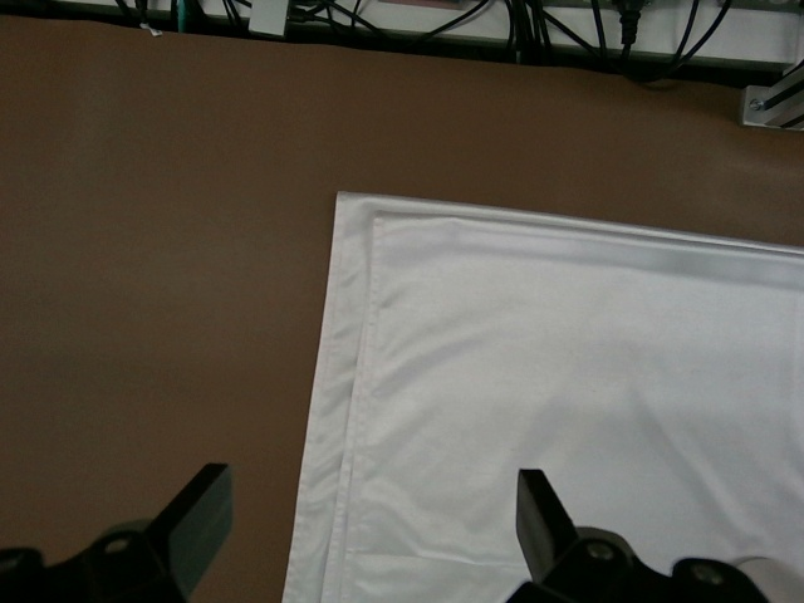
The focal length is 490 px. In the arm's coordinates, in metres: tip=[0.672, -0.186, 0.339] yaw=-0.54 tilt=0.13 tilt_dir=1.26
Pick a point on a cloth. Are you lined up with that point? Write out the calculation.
Cloth: pixel (616, 358)
Spot straight below the gripper: (406, 379)
Gap right in the image ≈ 0.216 m
Gap up in the image ≈ 0.017 m
Image right, in the arm's axes = (cos(yaw), sin(yaw)) = (cos(-0.54), sin(-0.54)) = (0.858, -0.514)
Image up, in the arm's axes = (-sin(yaw), cos(yaw)) = (0.514, 0.858)
Move = gap right * image right + gap up * image up = 0.216 * (0.858, -0.514) + 0.017 * (0.514, 0.858) = (0.194, -0.096) m
Target = tip + move = (0.672, -0.186) + (0.194, -0.096) = (0.866, -0.282) m
Length of the move = sqrt(0.194^2 + (-0.096)^2) = 0.216 m
Lined up (within 0.02 m)? 0.216 >= 0.02, so no
